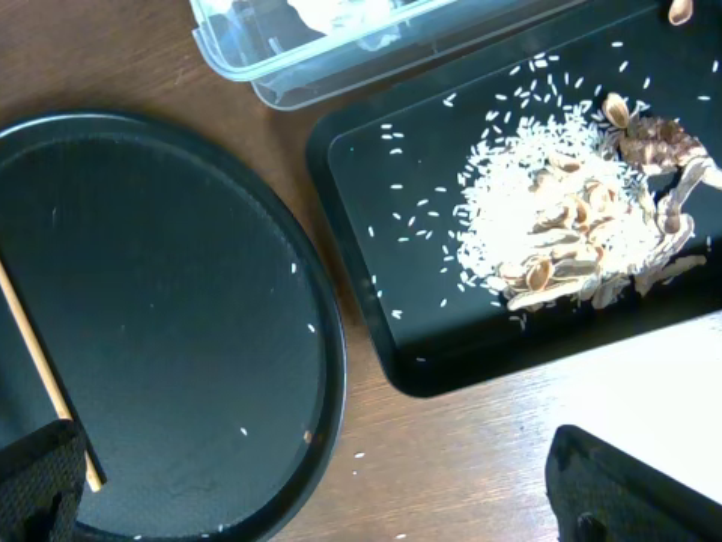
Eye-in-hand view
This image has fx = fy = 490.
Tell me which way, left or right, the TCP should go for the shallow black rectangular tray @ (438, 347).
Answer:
right
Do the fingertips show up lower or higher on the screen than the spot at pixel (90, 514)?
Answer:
higher
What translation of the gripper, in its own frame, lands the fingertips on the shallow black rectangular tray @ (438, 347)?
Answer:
right by 3.4 inches, down by 4.7 inches, forward by 8.5 inches
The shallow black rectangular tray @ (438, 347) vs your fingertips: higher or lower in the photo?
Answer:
higher
